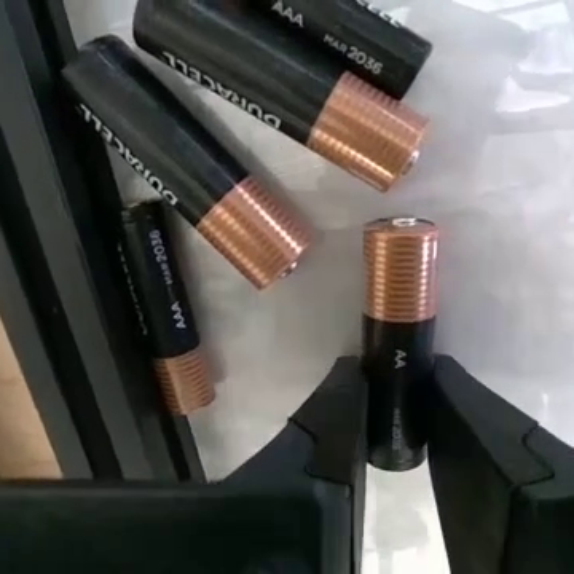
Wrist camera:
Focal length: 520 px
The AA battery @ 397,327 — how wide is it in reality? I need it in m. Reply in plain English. roughly 0.013 metres
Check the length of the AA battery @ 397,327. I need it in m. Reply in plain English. I'd guess 0.047 metres.
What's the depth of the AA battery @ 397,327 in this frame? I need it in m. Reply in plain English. Roughly 0.090 metres.
